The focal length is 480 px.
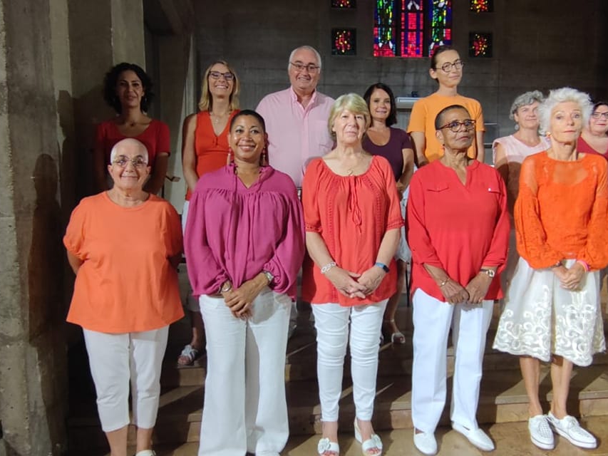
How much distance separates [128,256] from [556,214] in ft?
7.01

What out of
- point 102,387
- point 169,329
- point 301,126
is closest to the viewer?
point 102,387

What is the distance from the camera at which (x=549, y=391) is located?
3.03 metres

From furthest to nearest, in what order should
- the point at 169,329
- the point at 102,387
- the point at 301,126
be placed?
the point at 169,329, the point at 301,126, the point at 102,387

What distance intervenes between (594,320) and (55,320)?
2895mm

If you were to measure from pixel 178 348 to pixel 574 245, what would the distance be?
2.59 m

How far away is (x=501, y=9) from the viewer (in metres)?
15.0

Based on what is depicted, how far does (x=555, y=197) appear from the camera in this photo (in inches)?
96.6

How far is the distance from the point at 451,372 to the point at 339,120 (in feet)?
6.43

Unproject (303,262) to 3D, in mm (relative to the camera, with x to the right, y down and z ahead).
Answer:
(-3, 180, 2526)

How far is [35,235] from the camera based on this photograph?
2.47 meters

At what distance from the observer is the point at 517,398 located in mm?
2908

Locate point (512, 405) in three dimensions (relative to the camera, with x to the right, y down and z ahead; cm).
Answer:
(127, 107, 291)

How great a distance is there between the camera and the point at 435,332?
96.8 inches

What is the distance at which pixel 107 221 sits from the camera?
7.49ft

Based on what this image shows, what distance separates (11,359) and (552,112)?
118 inches

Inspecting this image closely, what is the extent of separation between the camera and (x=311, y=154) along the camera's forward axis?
2880mm

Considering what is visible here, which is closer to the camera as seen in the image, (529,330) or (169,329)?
(529,330)

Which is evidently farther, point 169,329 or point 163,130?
point 169,329

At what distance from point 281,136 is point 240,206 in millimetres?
761

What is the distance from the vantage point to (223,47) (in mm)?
14222

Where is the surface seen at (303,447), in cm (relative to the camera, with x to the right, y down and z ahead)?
(0, 120, 266)
